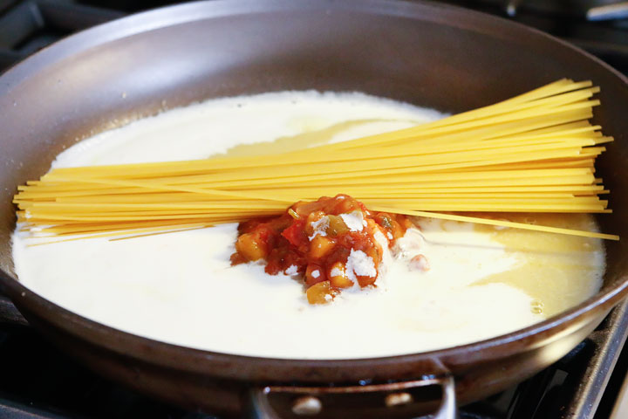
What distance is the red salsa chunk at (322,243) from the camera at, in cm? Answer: 37.4 cm.
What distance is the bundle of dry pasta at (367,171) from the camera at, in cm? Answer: 40.8 cm.
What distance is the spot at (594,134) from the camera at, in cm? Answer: 42.3 cm.
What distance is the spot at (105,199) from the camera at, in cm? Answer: 41.3 cm.
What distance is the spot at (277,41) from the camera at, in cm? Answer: 51.1 cm.
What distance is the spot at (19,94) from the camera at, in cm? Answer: 44.8 cm.
